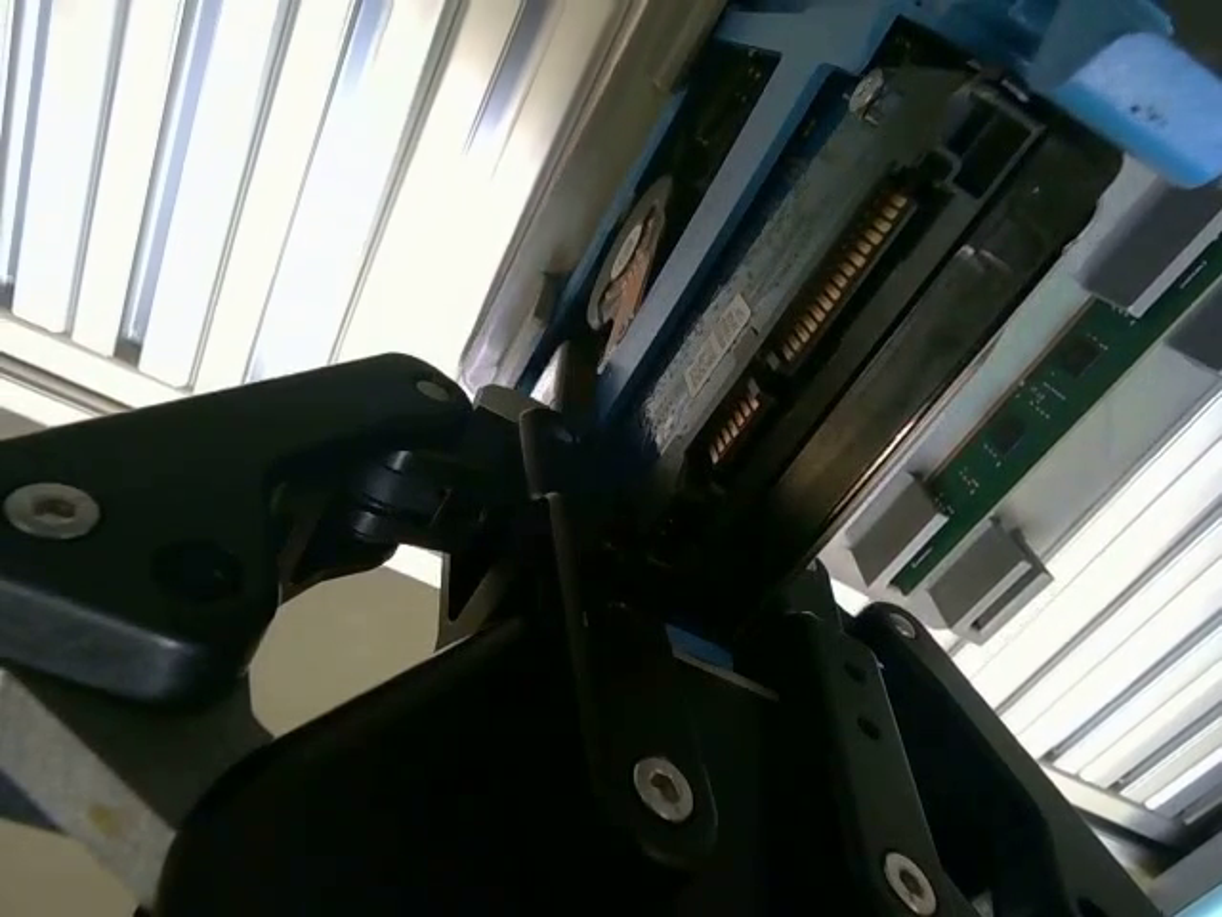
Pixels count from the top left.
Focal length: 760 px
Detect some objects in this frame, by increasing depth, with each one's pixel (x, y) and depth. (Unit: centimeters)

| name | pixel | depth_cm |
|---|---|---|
| green circuit board | [1104, 341] | 21.6 |
| ribbed metal panel | [197, 195] | 22.4 |
| ribbed metal panel | [1112, 677] | 30.2 |

